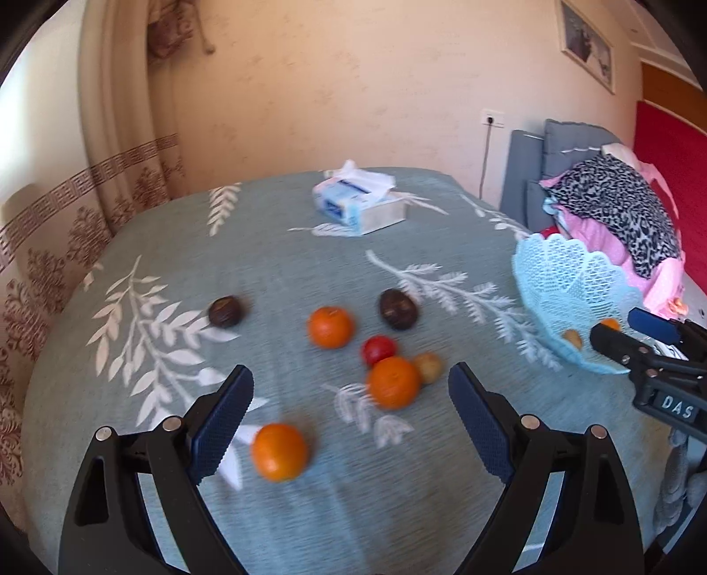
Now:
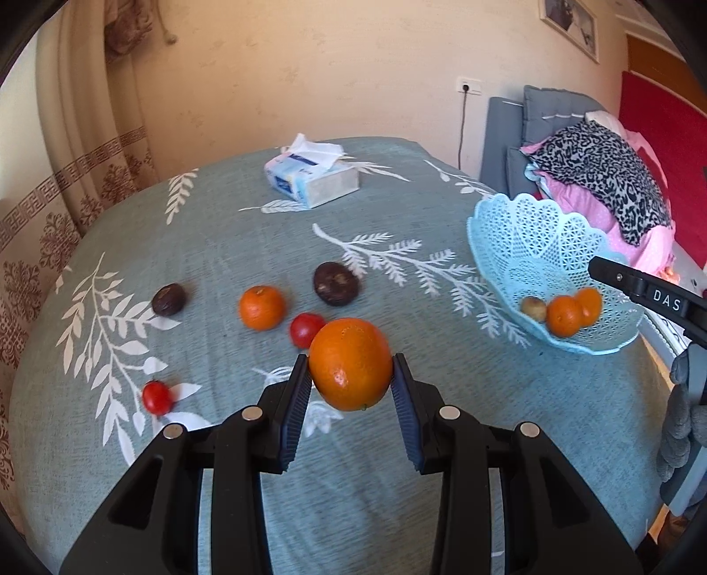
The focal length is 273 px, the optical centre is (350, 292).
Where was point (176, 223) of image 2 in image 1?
[221, 235]
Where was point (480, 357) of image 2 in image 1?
[522, 378]
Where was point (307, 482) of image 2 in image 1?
[382, 489]
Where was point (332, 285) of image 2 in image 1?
[397, 311]
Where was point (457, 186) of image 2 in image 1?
[491, 222]
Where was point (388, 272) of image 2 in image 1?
[440, 301]
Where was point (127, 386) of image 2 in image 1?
[177, 395]
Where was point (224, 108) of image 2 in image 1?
[258, 125]
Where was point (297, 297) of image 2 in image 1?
[359, 319]
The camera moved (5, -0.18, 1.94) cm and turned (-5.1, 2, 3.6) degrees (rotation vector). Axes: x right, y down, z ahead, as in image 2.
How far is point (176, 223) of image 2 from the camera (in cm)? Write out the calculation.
Match in image 1: (221, 235)
Lens distortion: too large to triangulate
Depth ≈ 35.2 cm
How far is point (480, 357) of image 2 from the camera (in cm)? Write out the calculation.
Match in image 1: (522, 378)
Lens distortion: too large to triangulate
Depth ≈ 19.8 cm
